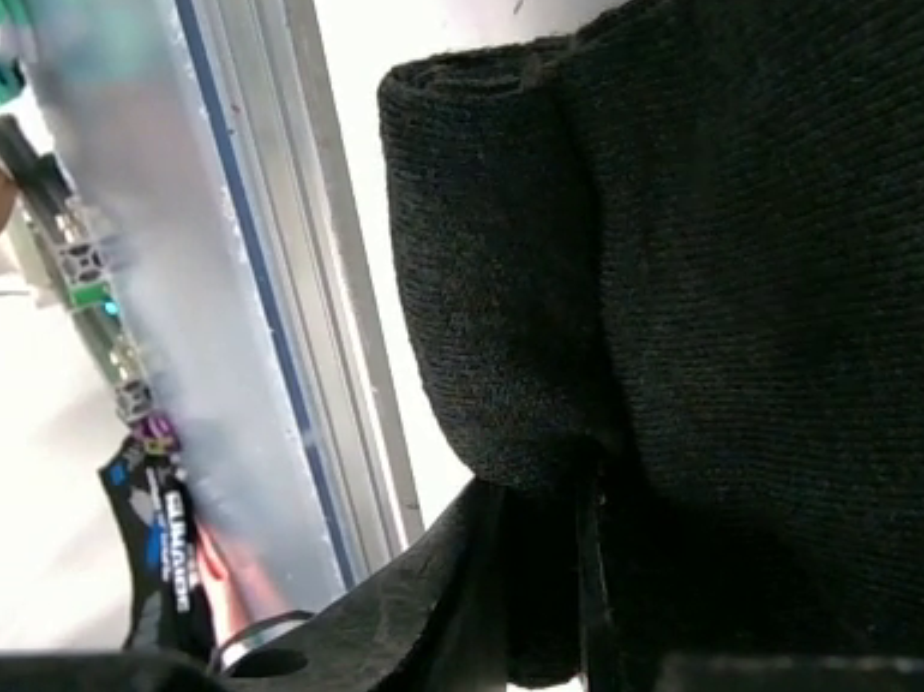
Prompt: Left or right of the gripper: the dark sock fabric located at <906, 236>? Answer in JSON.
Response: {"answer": "right"}

